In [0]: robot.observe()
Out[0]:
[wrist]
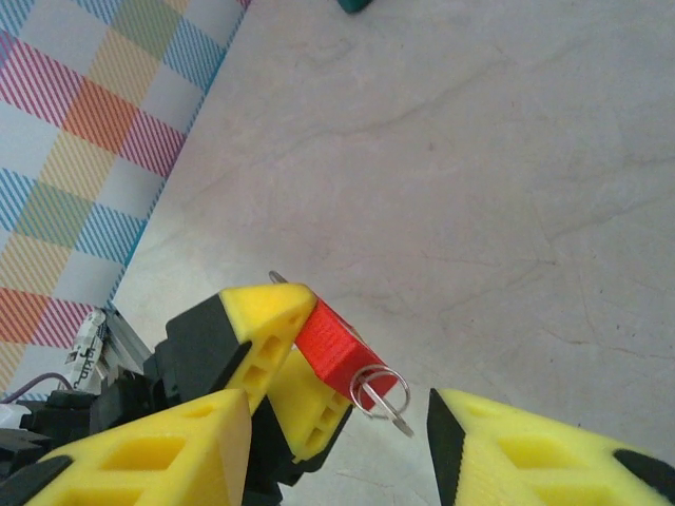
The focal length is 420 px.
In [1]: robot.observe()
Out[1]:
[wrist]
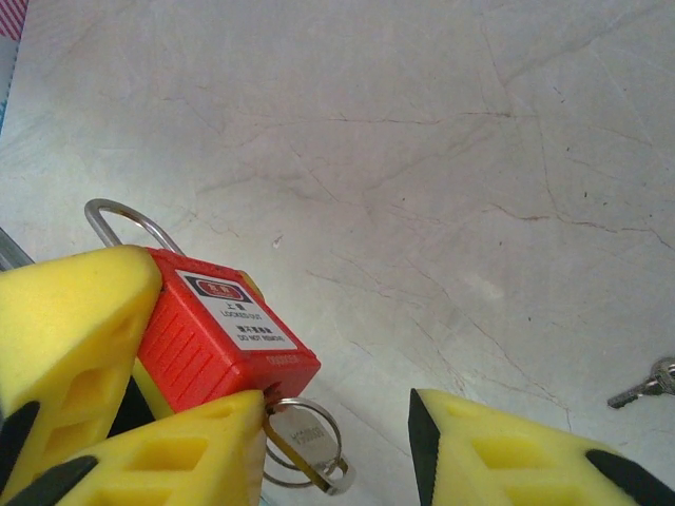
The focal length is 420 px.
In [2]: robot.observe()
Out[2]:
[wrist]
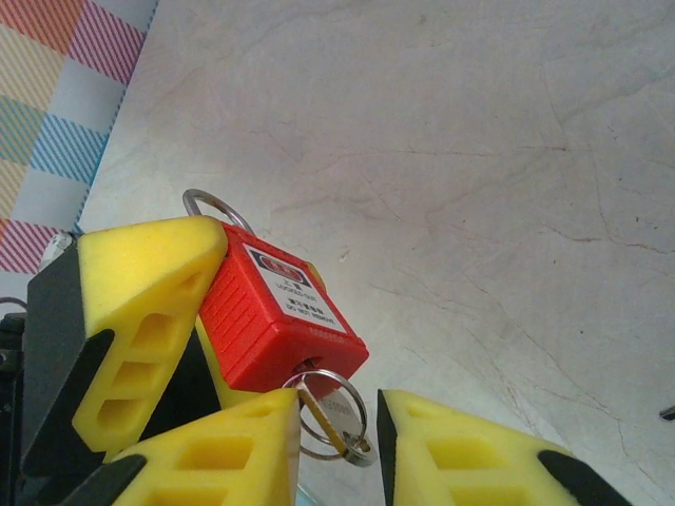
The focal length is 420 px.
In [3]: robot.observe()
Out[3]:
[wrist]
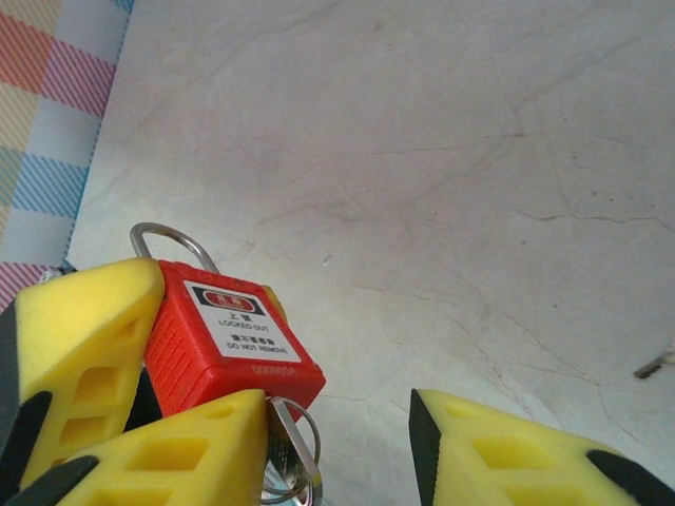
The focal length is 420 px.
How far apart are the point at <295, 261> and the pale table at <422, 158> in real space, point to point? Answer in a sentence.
That's roughly 0.132 meters.

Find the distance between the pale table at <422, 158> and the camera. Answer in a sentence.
I'd say 0.284 meters.

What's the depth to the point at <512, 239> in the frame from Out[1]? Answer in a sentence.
It's 0.203 meters away.

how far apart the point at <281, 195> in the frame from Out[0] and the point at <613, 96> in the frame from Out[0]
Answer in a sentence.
It comes to 0.332 meters.

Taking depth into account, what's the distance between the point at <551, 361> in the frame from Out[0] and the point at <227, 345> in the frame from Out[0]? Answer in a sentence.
It comes to 0.210 meters.

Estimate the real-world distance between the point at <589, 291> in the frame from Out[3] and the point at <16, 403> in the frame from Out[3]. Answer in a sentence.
They're about 0.237 meters apart.

